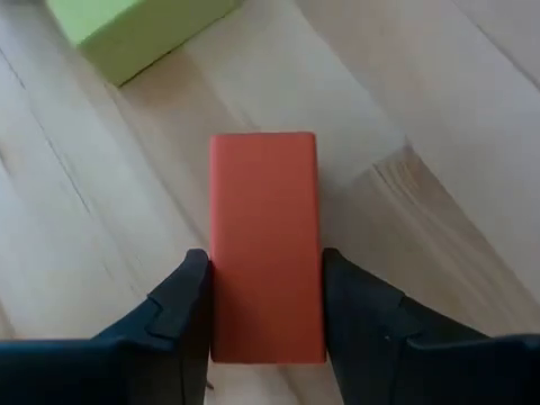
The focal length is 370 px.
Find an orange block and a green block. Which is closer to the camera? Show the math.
Orange block: at (268, 325), depth ≈ 8.9 cm
Green block: at (124, 32), depth ≈ 12.5 cm
Compare the depths: 8.9 < 12.5
Closer to the camera: orange block
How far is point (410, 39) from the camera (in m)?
0.129
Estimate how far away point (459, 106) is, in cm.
12.3
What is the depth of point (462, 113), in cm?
12.2
